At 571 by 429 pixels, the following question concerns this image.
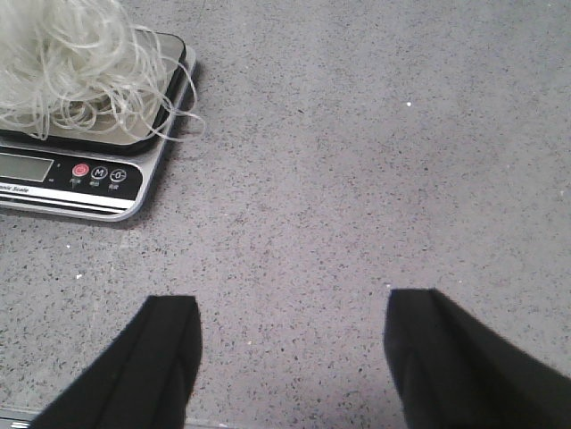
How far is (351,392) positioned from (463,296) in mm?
109

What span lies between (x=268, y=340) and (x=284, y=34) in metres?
0.337

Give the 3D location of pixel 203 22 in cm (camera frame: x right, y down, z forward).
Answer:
(-8.7, -20.0, 48.9)

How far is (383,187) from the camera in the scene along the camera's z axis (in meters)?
0.371

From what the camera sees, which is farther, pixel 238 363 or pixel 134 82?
pixel 134 82

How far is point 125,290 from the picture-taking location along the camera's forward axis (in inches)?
12.14

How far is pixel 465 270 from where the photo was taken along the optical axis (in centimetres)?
33.0

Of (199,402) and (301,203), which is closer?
(199,402)

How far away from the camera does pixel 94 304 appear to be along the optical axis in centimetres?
30.1

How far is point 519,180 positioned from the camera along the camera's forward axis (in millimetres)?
383

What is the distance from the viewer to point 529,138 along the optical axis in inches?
16.23

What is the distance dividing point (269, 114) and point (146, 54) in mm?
118

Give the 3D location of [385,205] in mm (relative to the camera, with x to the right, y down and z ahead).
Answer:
(85, 1, 361)

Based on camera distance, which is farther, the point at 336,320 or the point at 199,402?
the point at 336,320

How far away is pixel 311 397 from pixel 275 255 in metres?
0.101

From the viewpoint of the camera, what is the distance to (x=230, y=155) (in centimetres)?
38.3

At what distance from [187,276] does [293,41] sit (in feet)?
0.955

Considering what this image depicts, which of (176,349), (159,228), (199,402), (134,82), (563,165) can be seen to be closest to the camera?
(176,349)

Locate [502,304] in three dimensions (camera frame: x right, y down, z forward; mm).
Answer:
(157, 71, 316)

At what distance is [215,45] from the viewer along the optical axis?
468 mm

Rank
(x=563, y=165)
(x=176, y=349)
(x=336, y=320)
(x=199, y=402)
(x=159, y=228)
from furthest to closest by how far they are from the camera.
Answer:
(x=563, y=165) → (x=159, y=228) → (x=336, y=320) → (x=199, y=402) → (x=176, y=349)

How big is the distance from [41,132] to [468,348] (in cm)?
34.8

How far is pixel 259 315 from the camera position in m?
0.302
